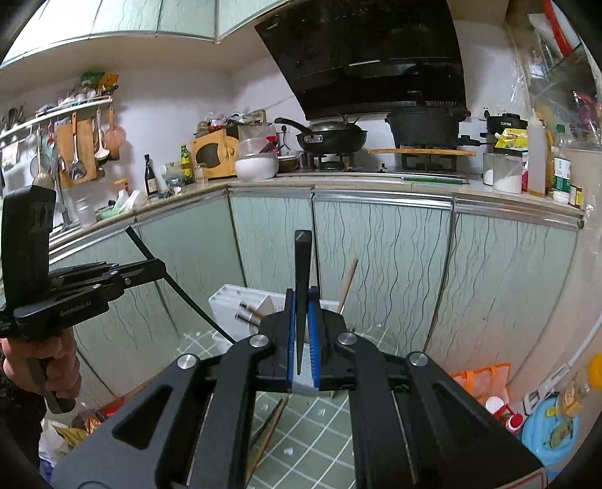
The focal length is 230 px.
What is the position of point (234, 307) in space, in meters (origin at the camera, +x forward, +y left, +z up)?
(0.373, 0.110, -0.115)

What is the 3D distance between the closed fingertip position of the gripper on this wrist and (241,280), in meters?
1.095

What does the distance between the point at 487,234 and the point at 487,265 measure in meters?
0.088

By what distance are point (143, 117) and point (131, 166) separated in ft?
1.035

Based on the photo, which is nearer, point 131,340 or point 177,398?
point 177,398

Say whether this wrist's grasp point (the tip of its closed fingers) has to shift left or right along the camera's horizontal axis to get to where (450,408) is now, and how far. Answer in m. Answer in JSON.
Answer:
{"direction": "right", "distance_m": 0.046}

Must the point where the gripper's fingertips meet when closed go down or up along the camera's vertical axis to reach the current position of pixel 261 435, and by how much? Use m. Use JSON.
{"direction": "down", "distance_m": 0.302}

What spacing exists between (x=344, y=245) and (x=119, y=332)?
0.916 metres

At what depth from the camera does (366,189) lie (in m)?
0.641

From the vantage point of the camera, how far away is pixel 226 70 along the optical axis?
1386 millimetres

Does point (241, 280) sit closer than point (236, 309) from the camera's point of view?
No

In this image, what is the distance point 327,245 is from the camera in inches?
31.25

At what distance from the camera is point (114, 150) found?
2.714 feet

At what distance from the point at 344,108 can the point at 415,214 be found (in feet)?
2.638

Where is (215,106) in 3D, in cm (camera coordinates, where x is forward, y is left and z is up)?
(141.2, 61.4, 98.4)

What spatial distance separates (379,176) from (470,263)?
38.3cm

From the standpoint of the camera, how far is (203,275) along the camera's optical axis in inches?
38.20

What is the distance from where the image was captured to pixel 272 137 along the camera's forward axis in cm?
129.0

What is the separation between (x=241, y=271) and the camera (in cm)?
116.0

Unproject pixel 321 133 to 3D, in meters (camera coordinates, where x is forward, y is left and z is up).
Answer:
(0.842, -0.090, 0.420)

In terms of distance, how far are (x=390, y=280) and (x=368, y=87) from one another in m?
0.885

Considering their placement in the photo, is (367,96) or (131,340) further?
(367,96)

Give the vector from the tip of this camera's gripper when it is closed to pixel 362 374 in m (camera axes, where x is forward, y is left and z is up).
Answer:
(-0.068, -0.019, -0.005)

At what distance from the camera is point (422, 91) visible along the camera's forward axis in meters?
0.770

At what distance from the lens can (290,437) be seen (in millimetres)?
287

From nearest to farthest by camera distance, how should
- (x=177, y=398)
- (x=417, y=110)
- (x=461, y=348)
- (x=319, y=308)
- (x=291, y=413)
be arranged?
1. (x=177, y=398)
2. (x=319, y=308)
3. (x=291, y=413)
4. (x=461, y=348)
5. (x=417, y=110)

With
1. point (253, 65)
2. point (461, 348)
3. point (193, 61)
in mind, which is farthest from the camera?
point (253, 65)
